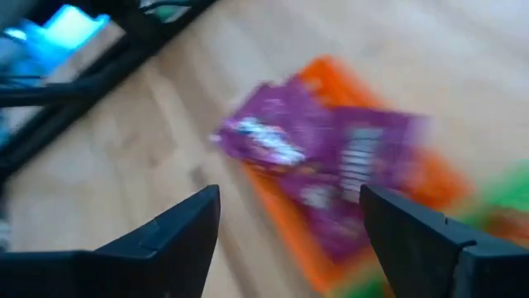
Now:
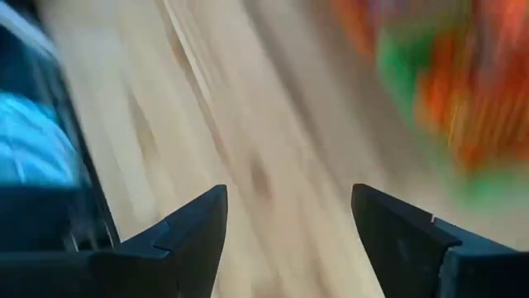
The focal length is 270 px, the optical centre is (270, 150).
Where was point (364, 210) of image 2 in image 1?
on the gripper
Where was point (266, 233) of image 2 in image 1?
out of view
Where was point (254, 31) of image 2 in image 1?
hidden
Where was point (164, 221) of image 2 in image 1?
on the gripper
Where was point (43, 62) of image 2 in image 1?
out of view
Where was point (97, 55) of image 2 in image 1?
[51, 231]
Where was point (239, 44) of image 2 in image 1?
hidden
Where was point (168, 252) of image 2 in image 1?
on the gripper
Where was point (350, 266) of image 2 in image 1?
out of view
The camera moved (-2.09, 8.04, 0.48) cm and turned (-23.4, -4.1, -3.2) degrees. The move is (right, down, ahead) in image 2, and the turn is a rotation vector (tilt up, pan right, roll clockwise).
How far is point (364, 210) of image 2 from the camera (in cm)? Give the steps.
Match in image 1: it moves with the camera, so can't triangulate
Estimated depth ≈ 9.5 cm
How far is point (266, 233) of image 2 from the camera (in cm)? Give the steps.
Match in image 1: out of view, so can't triangulate
Estimated depth ≈ 28.2 cm
